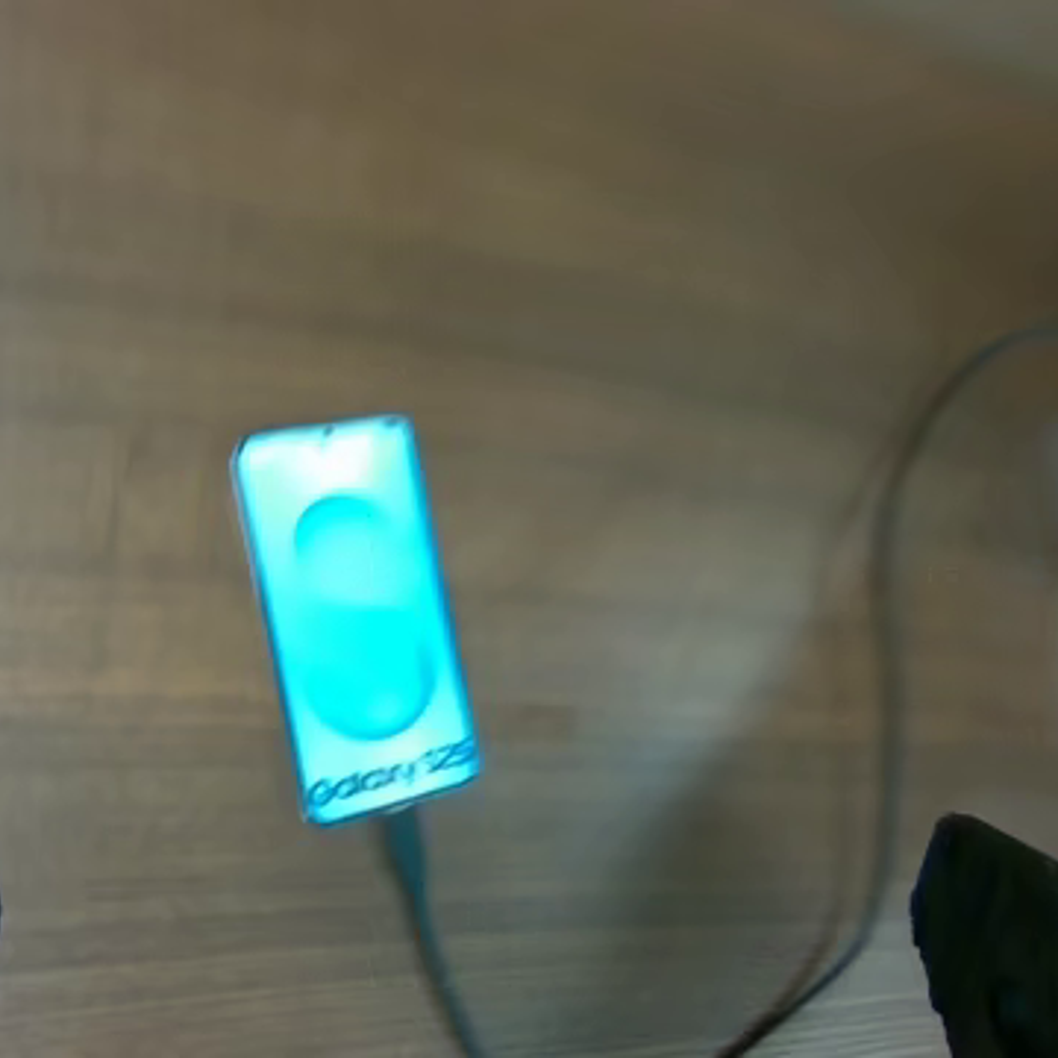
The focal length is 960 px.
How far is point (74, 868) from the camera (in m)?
0.319
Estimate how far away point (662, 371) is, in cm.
43.8
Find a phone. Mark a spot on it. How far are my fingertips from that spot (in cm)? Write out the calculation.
Where the fingertips would meet: pixel (453, 869), depth ≈ 9.5 cm
Phone: pixel (327, 480), depth ≈ 36.3 cm
Ahead = object depth - fingertip depth = 36.3 - 9.5 = 26.8 cm
Right of the fingertips ≈ -5.1 cm
Down from the fingertips ≈ -5.3 cm
Straight-line distance = √(ahead² + right² + down²) = √(26.8² + (-5.1)² + (-5.3)²) = 27.8 cm
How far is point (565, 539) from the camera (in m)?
0.407
